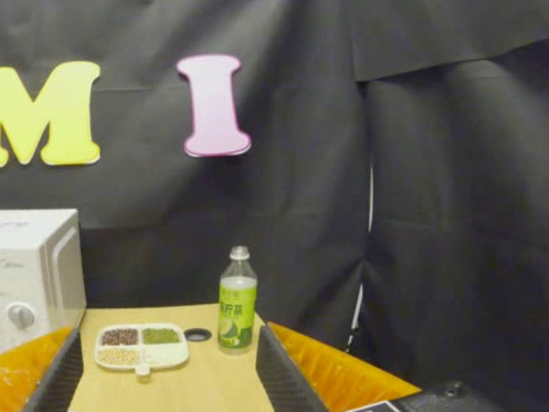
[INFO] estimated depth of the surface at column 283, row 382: 0.113 m
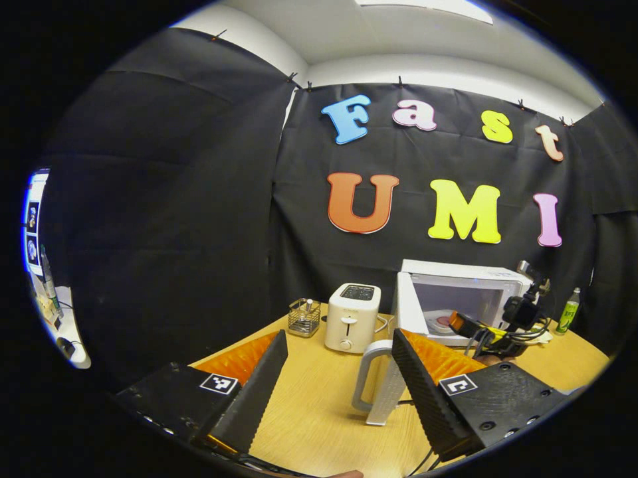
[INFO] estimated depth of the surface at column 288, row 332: 0.556 m
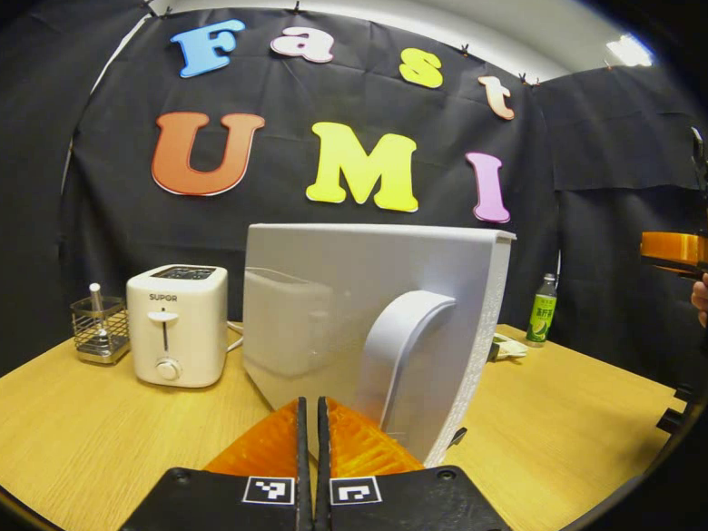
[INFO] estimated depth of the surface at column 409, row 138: 0.882 m
